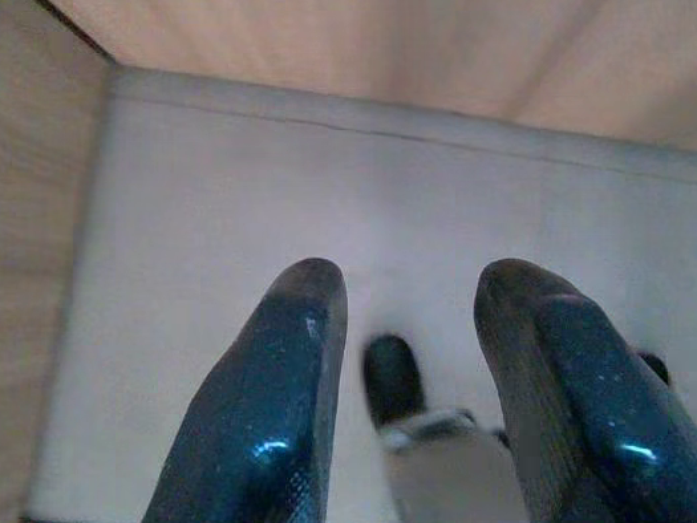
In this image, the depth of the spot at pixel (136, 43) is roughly 58.8cm.
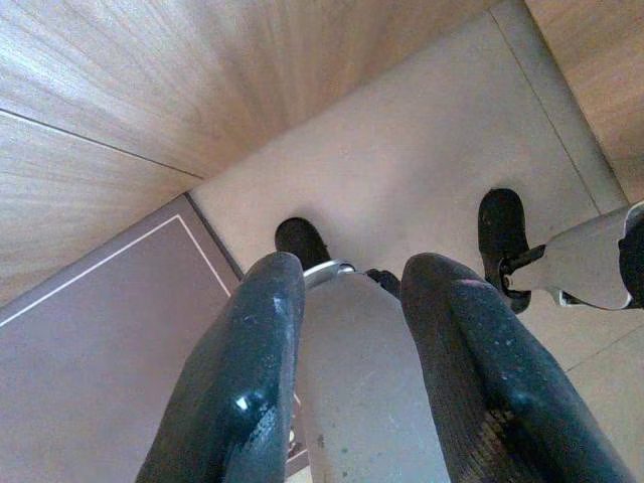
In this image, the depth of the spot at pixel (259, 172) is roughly 60.2cm.
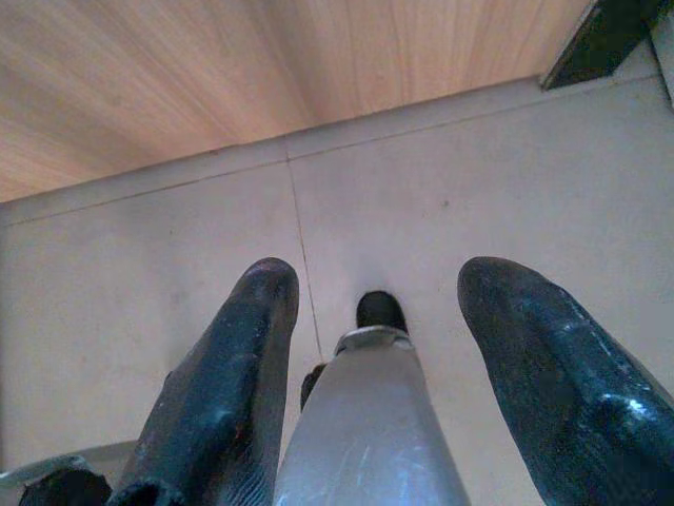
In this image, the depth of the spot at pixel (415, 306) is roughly 64.1cm.
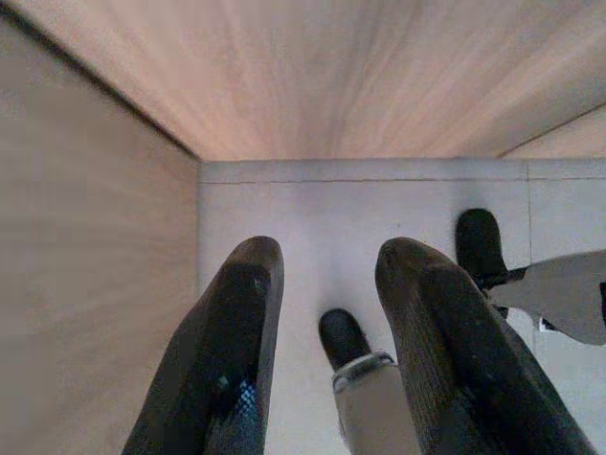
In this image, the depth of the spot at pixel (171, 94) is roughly 37.5cm.
